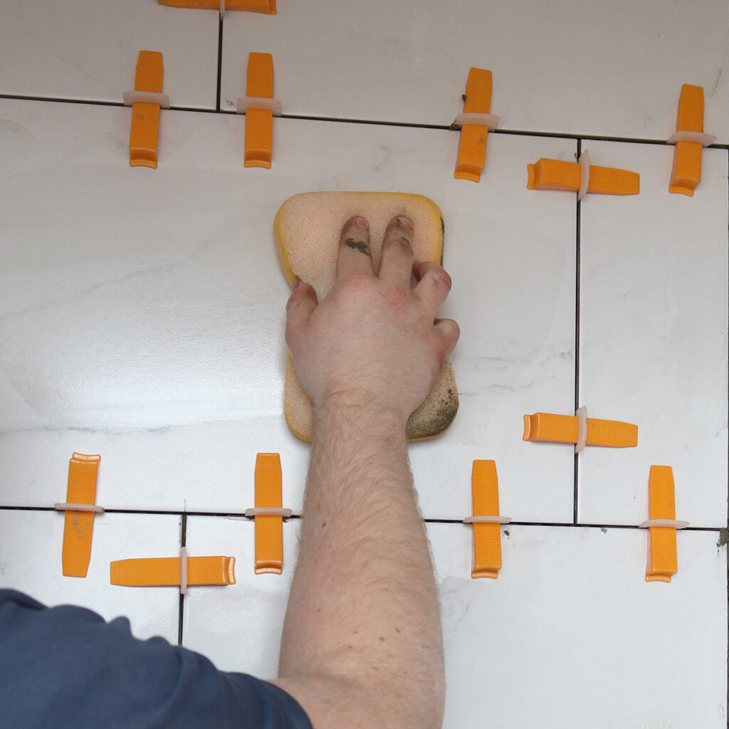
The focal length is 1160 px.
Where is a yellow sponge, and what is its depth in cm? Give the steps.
Pixel: (320, 267)
Opposite edges: (334, 192), (408, 439)
Apparent size = √((408 − 334)² + (439 − 192)²) = 258 px
Real size ≈ 20.6 cm
Distance from the camera = focal length × real size / apparent size = 1160 × 20.6 / 258 = 92.6 cm
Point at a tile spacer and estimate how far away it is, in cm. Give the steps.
Pixel: (174, 572)
Opposite edges: (109, 572), (235, 570)
Apparent size = √((235 − 109)² + (572 − 570)²) = 126 px
Real size ≈ 9.7 cm
Distance from the camera = focal length × real size / apparent size = 1160 × 9.7 / 126 = 89.3 cm
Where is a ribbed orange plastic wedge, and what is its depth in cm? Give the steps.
Pixel: (79, 519)
Opposite edges: (74, 576), (83, 455)
Apparent size = √((83 − 74)² + (576 − 455)²) = 121 px
Real size ≈ 9.4 cm
Distance from the camera = focal length × real size / apparent size = 1160 × 9.4 / 121 = 90.1 cm
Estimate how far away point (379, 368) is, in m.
0.854
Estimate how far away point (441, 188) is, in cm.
96.2
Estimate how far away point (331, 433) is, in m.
0.840
